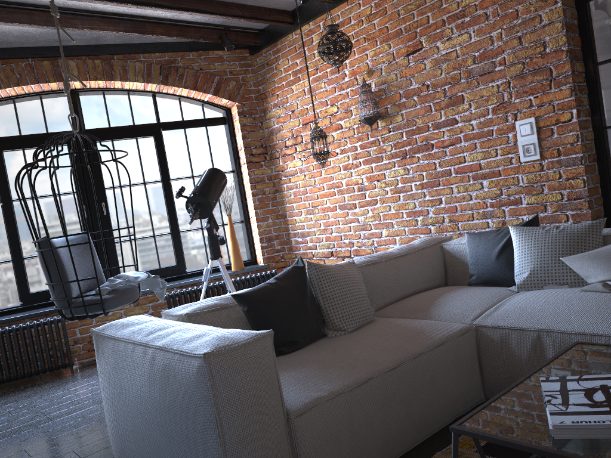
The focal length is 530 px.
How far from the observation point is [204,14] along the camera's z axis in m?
4.07

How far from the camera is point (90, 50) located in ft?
15.2

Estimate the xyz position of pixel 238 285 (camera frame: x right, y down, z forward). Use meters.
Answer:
(-0.62, 0.49, 4.93)

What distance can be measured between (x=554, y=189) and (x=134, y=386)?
2606 mm

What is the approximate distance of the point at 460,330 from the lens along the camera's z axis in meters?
2.38

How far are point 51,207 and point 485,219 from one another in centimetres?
4042

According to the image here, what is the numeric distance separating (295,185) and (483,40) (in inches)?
86.5

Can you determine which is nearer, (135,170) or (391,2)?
(391,2)

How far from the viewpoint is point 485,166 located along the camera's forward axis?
351cm

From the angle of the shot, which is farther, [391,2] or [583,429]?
[391,2]

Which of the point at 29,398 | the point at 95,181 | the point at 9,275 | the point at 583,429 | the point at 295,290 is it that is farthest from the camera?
the point at 9,275

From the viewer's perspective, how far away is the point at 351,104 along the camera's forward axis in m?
4.33

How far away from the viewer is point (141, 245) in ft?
135

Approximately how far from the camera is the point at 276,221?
17.4 ft

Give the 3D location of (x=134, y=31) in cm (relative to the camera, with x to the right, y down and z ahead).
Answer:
(-137, -161, 423)

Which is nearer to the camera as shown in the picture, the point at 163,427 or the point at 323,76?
the point at 163,427

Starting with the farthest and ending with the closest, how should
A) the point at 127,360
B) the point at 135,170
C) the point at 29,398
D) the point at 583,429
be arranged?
the point at 135,170
the point at 29,398
the point at 127,360
the point at 583,429

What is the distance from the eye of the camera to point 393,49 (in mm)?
3932

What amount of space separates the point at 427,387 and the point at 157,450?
3.50 ft

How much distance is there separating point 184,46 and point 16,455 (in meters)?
3.66

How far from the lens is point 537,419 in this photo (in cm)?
132

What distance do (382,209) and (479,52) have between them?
138 cm

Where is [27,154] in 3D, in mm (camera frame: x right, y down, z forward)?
(-20081, -5650, 38172)
